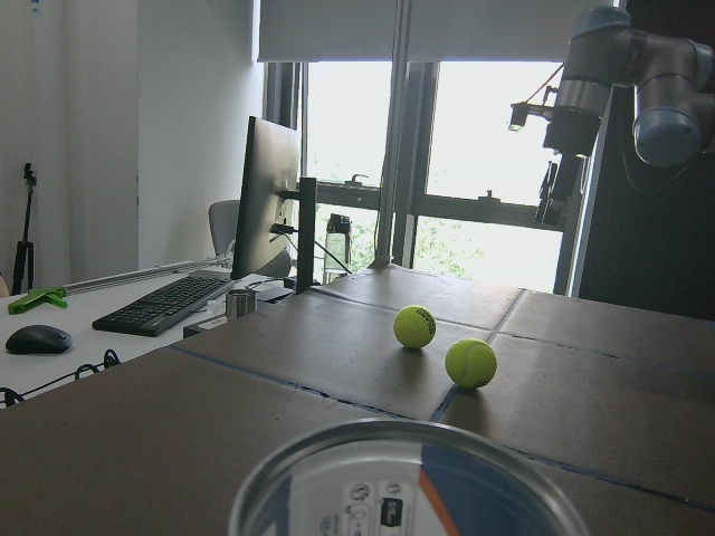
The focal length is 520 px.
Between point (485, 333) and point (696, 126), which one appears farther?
point (485, 333)

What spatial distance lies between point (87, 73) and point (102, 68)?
8.0 centimetres

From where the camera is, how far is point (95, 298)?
50.31 inches

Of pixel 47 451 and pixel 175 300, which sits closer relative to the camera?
pixel 47 451

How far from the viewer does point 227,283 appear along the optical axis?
1455mm

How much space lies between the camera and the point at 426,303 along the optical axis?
3.606ft

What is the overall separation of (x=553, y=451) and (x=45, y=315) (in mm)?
1060

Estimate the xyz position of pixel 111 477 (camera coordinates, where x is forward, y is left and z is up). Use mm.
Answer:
(453, 216, -181)

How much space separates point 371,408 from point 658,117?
55.4cm

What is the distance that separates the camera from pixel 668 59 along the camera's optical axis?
2.454 feet

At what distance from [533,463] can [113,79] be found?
2.289m

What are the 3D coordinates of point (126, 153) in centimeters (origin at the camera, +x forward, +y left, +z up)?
(223.0, 99.2, 50.5)

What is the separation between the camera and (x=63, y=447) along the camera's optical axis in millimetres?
489

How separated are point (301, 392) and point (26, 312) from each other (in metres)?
0.818

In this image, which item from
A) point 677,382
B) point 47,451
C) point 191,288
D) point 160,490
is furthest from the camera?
point 191,288

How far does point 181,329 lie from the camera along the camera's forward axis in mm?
1108

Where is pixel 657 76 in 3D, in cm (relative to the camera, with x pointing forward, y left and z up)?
(75.1, -43.4, 28.2)

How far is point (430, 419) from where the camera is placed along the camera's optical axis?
605 millimetres

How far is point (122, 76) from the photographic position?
217.5 centimetres

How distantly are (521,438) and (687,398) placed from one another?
1.038 feet

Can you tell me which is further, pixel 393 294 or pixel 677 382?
pixel 393 294

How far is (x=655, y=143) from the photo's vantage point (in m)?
0.721

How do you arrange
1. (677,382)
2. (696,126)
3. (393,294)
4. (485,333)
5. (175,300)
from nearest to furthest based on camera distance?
(696,126) < (677,382) < (485,333) < (393,294) < (175,300)
